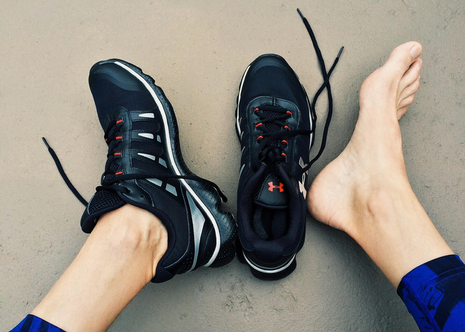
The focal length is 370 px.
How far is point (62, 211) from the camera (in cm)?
50.2
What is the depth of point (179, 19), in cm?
51.8
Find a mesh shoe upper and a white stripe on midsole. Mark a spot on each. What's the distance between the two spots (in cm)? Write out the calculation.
Mesh shoe upper: at (155, 171), depth ≈ 44.3 cm
White stripe on midsole: at (173, 160), depth ≈ 46.3 cm
Offset across the image ≈ 2.3 cm
Depth offset = 46.3 - 44.3 = 2.0 cm
Total distance = √(offset across the image² + depth offset²) = √(2.3² + 2.0²) = 3.0 cm
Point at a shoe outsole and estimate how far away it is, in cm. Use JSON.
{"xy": [196, 187], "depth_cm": 45.0}
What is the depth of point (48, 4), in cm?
52.6
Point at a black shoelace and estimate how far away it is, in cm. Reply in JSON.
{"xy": [125, 176], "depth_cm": 41.4}
